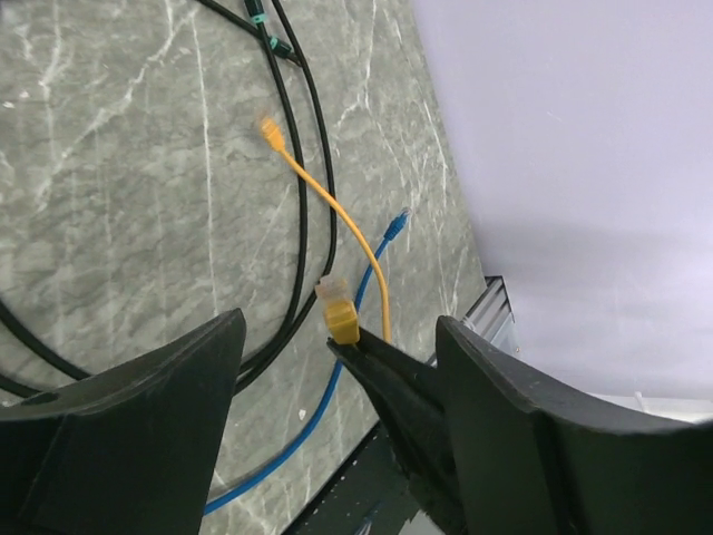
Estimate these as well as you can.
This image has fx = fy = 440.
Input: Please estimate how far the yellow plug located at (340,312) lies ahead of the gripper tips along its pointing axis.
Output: 16 millimeters or so.
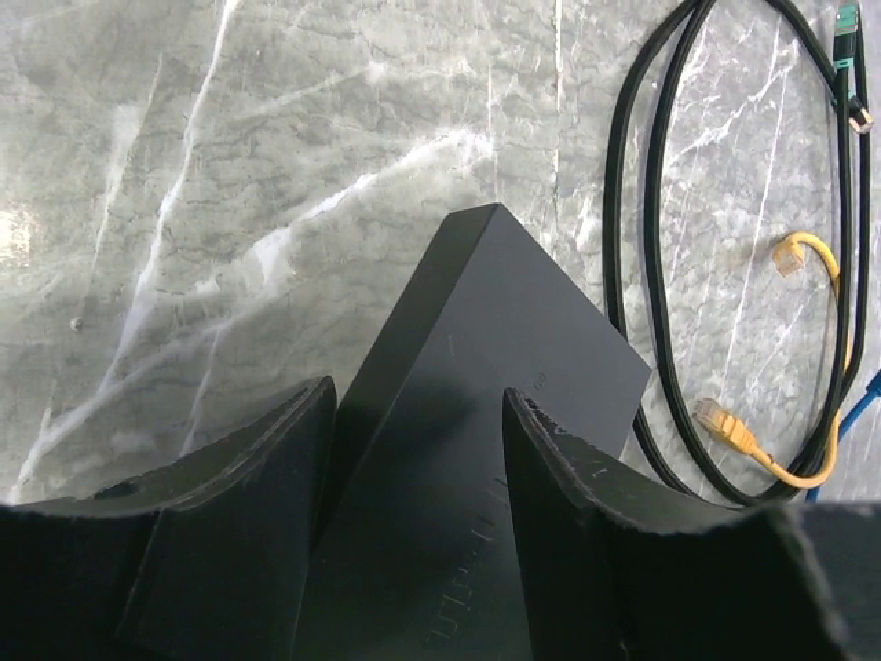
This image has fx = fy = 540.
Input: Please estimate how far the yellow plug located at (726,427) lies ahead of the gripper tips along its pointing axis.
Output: 60 millimeters or so.
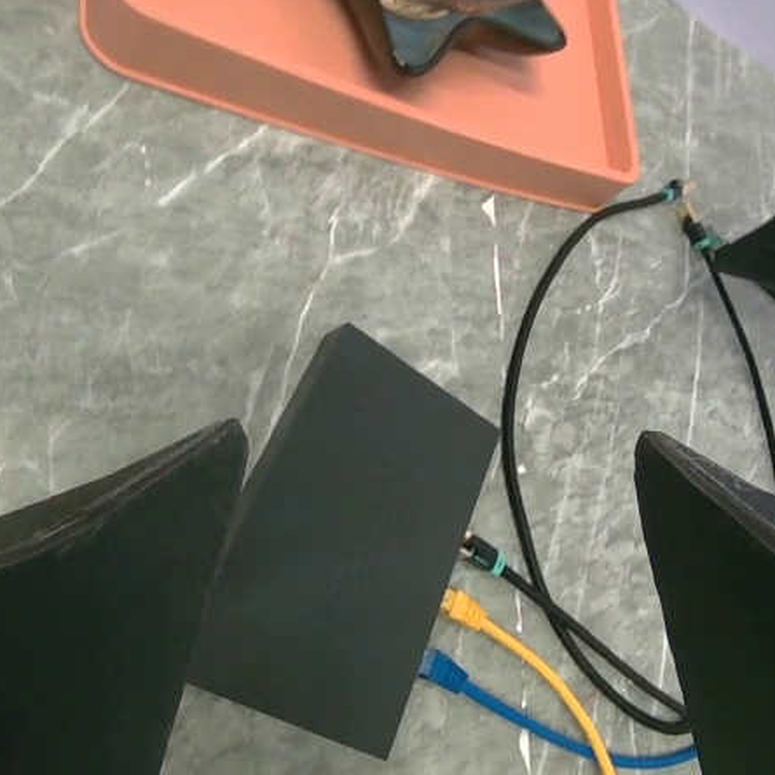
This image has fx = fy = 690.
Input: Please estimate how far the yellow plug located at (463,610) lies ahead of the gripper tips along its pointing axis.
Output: 33 millimeters or so.
